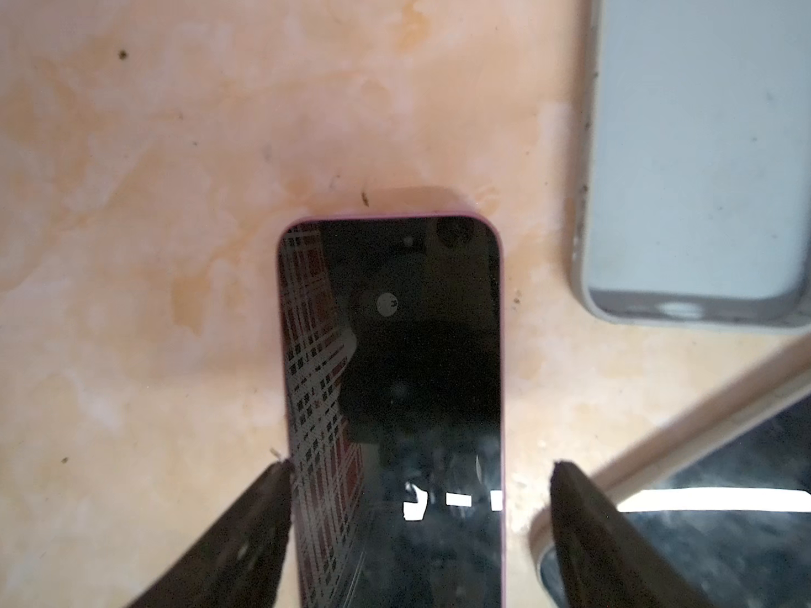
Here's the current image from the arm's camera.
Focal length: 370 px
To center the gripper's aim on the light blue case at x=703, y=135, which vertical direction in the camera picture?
up
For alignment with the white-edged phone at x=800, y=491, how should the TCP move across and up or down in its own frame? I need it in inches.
right by 4.6 / down by 0.8
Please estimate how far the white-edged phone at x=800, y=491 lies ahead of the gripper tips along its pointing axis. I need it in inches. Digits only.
0.5
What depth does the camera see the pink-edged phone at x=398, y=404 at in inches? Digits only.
5.0
